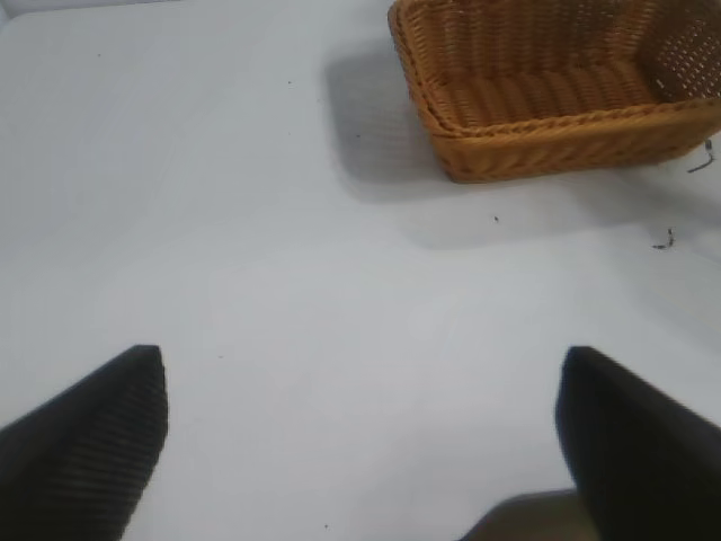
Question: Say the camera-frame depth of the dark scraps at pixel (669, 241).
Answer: Approx. 416 mm

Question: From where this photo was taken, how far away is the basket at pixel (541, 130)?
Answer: Approx. 379 mm

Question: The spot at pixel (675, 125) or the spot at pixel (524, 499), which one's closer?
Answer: The spot at pixel (524, 499)

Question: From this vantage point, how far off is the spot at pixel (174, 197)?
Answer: Approx. 443 mm

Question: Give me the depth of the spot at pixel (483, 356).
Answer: Approx. 361 mm

